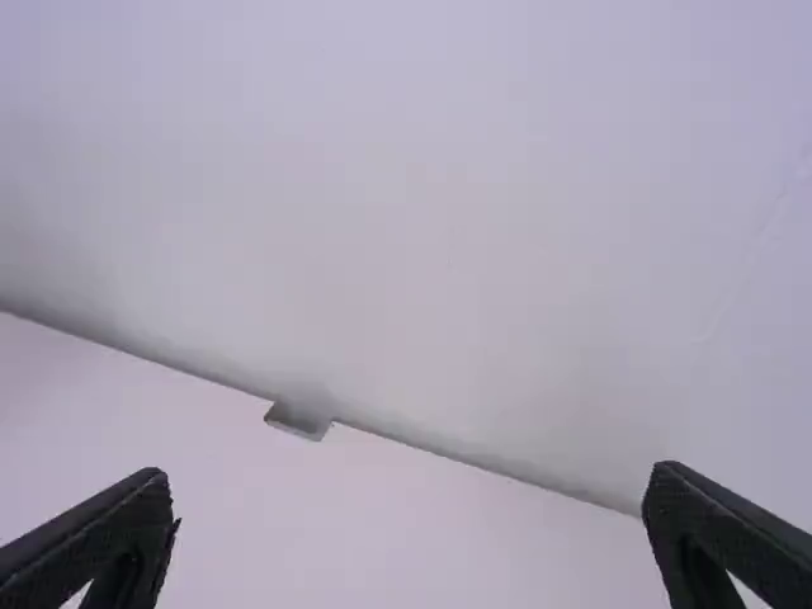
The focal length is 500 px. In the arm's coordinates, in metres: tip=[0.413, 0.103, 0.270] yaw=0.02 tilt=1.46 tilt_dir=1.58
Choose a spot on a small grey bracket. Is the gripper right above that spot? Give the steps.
Small grey bracket: at (297, 421)
Going straight down, the gripper lands: below the image
Error right in the image ≈ -0.078 m
Error up in the image ≈ 0.317 m
Image right, in the arm's axes = (cos(yaw), sin(yaw)) = (cos(0.02), sin(0.02)) = (1.000, 0.020)
Image up, in the arm's axes = (-sin(yaw), cos(yaw)) = (-0.020, 1.000)
Move = error right * image right + error up * image up = -0.078 * (1.000, 0.020) + 0.317 * (-0.020, 1.000) = (-0.084, 0.315) m
Target = tip + move = (0.413, 0.103) + (-0.084, 0.315) = (0.329, 0.418) m
Distance to move = sqrt((-0.084)^2 + 0.315^2) = 0.326 m
Lined up (within 0.02 m)? 0.326 >= 0.02, so no
